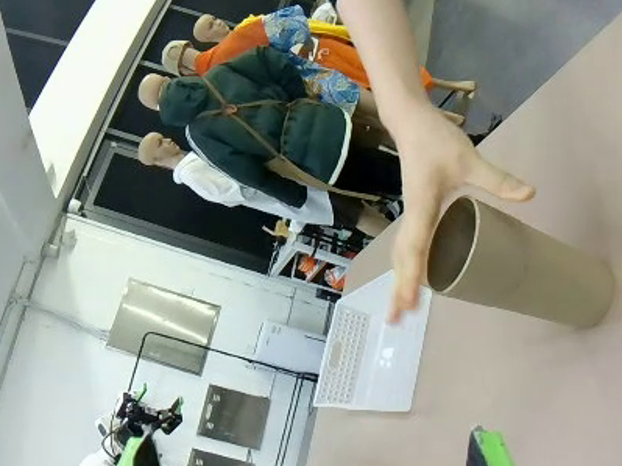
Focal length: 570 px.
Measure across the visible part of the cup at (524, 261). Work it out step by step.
Real size: about 7.1 cm
Edges: (513, 310), (533, 228)
Size in the image = sqrt((533 - 513)^2 + (310 - 228)^2) = 84 px
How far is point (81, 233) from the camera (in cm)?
405.1
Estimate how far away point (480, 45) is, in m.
3.09
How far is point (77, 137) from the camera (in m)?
3.86
